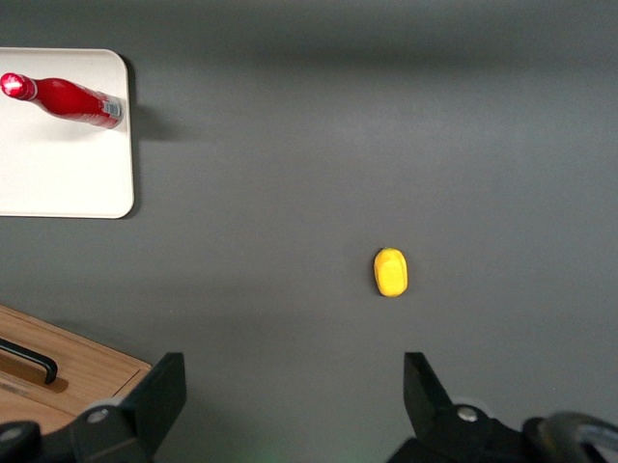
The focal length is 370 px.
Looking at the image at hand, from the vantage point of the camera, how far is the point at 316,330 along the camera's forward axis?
0.648 m

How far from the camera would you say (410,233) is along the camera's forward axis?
2.025 ft

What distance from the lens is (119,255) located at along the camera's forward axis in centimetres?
63.2

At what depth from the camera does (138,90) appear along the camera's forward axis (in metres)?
0.589

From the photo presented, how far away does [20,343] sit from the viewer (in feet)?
1.909

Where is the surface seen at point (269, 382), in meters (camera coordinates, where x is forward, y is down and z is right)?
(0.665, 0.270, -0.078)

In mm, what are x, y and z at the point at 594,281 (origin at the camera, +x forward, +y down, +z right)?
(625, 84, 477)

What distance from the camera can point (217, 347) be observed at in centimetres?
65.6

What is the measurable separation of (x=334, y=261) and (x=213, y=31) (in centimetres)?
41.2

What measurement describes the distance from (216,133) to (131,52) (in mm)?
181

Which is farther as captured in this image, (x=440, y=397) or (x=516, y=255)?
(x=516, y=255)

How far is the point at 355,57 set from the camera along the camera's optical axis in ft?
1.884

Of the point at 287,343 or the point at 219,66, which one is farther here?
the point at 287,343

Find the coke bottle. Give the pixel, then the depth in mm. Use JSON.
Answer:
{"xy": [63, 98], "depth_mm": 469}

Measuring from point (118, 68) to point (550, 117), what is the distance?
0.688 m

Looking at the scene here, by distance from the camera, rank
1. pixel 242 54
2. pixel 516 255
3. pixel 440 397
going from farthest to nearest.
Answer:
pixel 516 255 → pixel 242 54 → pixel 440 397

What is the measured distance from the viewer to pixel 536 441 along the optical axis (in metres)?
0.089

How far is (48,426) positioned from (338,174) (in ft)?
1.751

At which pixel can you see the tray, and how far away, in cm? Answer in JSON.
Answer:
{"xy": [58, 174], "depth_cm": 61.2}
